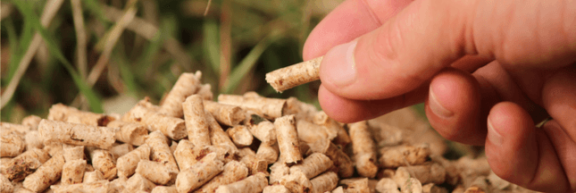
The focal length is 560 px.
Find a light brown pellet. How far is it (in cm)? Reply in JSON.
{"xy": [77, 134], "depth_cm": 15.1}
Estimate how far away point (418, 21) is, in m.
0.116
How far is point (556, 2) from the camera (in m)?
0.106
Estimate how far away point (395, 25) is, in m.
0.120
